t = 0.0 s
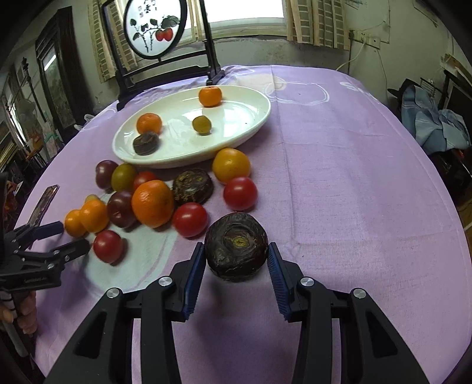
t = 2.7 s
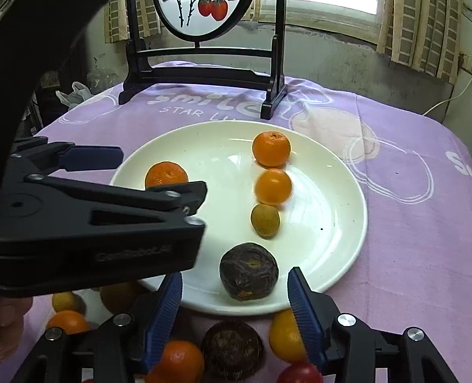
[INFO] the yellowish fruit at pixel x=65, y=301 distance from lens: 15 centimetres
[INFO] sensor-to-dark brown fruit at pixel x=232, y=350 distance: 13 centimetres
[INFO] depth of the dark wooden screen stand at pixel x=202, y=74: 48 centimetres
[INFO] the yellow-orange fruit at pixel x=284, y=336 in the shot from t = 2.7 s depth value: 13 centimetres
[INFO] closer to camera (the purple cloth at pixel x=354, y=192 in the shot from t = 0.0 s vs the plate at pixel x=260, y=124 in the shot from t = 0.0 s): the purple cloth
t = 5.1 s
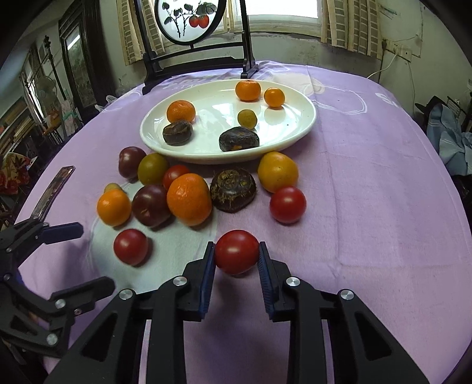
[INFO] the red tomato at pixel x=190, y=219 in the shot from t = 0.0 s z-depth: 14 centimetres
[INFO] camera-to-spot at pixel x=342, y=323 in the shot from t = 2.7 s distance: 7 centimetres
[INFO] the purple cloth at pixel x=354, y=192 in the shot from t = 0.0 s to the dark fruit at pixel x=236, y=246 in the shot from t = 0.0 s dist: 13 centimetres
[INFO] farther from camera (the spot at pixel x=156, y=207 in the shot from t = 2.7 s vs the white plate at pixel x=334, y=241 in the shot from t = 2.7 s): the white plate at pixel x=334, y=241 in the shot from t = 2.7 s
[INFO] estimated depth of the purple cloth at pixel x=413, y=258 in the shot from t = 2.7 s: 19 centimetres
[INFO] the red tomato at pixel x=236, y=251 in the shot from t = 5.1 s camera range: 11 centimetres
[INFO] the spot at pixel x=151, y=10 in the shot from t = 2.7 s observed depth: 89 centimetres
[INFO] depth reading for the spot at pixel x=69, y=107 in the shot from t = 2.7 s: 104 centimetres
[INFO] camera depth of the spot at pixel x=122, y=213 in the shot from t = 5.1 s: 15 centimetres
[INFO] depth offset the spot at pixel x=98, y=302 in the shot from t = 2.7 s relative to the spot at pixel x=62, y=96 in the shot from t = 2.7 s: -82 centimetres
